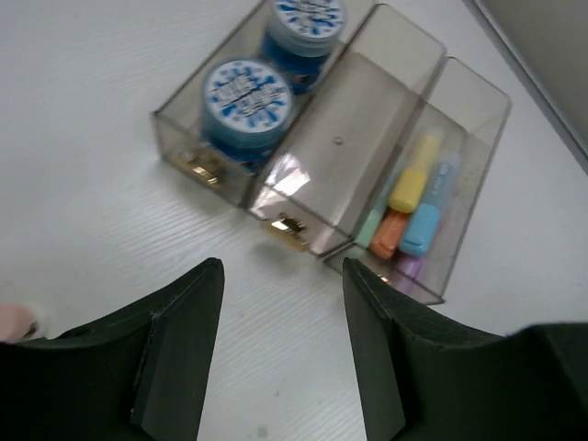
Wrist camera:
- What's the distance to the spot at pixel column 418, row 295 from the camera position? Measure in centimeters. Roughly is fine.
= 27
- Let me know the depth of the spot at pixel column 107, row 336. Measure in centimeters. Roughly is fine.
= 7
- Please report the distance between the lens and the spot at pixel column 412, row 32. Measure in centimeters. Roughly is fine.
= 33
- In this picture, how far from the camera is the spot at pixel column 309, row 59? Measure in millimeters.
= 296
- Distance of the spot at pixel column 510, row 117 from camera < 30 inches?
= Yes.
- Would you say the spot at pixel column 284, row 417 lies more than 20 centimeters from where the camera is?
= Yes.
